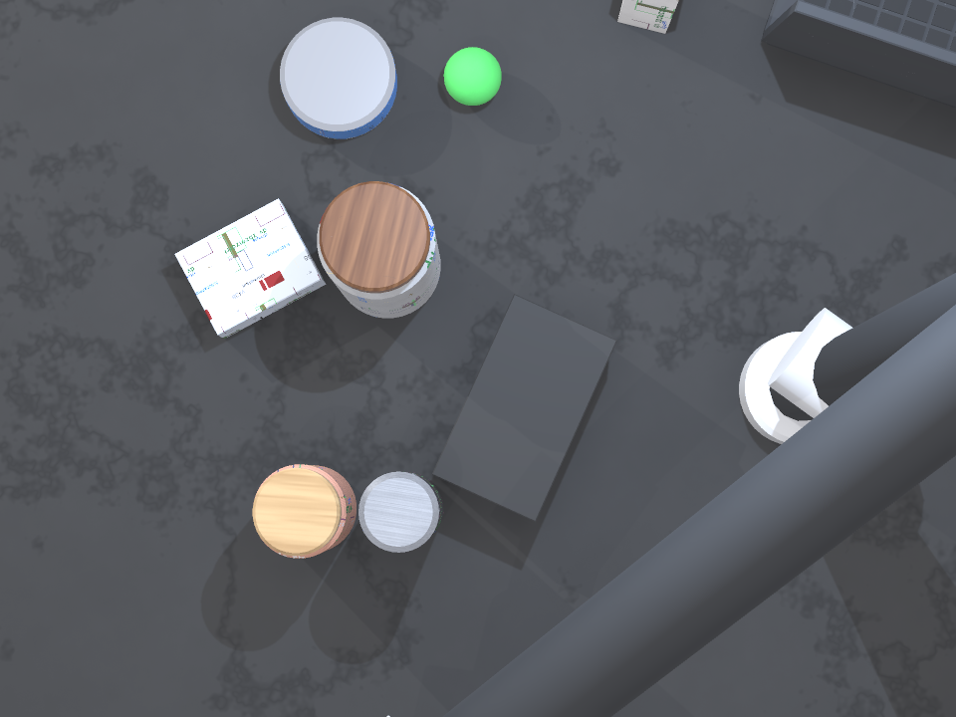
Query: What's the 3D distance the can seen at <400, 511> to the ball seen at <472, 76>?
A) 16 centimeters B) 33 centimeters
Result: B
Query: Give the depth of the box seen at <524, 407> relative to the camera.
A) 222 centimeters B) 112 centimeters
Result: B
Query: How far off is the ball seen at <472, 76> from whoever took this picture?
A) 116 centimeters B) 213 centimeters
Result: A
